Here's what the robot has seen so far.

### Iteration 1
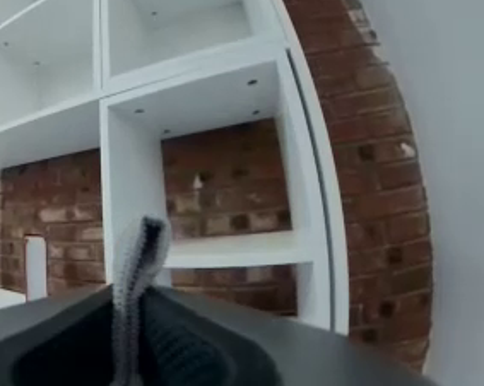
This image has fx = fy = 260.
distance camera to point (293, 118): 31.9 cm

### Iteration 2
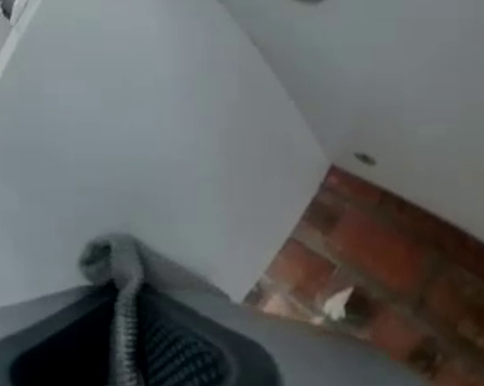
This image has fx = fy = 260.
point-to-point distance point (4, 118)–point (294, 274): 30.3 cm
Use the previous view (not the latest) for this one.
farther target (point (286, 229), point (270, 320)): point (286, 229)
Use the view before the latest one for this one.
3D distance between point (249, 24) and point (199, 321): 66.4 cm
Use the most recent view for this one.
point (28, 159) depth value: 5.5 cm
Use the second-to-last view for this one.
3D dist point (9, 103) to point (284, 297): 88.0 cm
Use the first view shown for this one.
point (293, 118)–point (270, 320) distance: 27.0 cm
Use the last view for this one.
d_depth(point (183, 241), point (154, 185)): 3.1 cm
